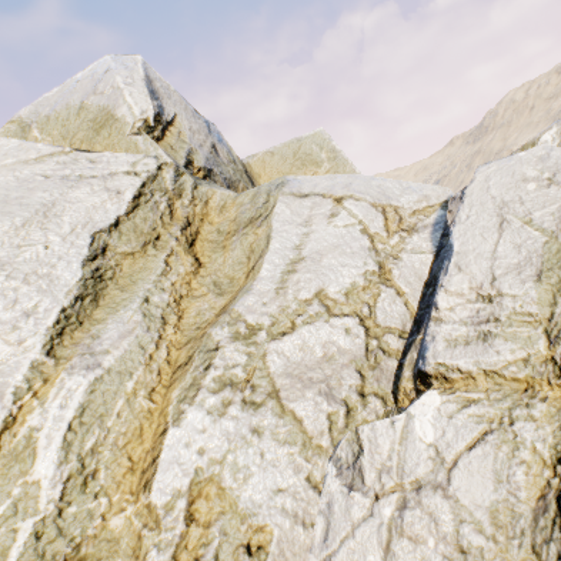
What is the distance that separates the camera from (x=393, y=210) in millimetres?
8362

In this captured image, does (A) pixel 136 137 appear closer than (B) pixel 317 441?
No

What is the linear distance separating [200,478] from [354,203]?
4967mm

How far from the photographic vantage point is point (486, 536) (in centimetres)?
393

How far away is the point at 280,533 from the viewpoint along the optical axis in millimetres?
5437

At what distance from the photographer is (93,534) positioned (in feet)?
18.4

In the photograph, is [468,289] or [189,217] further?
[189,217]

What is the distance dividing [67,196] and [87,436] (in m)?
3.98

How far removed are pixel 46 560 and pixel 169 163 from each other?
234 inches

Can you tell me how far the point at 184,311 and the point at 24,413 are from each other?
2.49m

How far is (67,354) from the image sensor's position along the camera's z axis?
6496mm

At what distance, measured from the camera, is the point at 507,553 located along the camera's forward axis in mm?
3789

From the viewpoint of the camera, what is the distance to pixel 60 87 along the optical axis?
10.7 meters

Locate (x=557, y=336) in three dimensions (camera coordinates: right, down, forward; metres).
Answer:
(2.71, 0.54, 4.25)

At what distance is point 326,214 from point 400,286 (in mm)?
1888

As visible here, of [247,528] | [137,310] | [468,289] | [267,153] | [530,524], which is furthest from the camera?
[267,153]

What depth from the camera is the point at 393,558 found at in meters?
4.28

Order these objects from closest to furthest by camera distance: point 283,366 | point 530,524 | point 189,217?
point 530,524 < point 283,366 < point 189,217

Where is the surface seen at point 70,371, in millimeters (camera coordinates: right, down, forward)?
(-2512, 1053, 6240)

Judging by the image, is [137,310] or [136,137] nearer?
[137,310]

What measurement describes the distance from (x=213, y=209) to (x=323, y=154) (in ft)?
20.3

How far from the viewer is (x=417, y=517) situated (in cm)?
435

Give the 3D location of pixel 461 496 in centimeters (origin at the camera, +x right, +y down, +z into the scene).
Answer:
(163, 189, 418)
